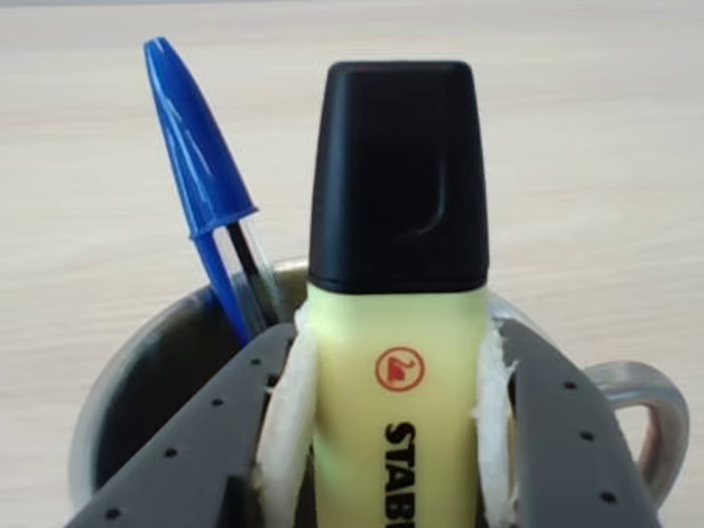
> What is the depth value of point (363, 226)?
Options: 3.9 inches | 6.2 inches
3.9 inches
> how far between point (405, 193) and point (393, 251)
0.4 inches.
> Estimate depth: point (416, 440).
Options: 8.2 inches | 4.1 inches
4.1 inches
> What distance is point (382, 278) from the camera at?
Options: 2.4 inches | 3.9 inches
3.9 inches
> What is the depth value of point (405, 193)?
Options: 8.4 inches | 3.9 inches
3.9 inches
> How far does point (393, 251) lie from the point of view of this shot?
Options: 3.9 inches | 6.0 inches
3.9 inches
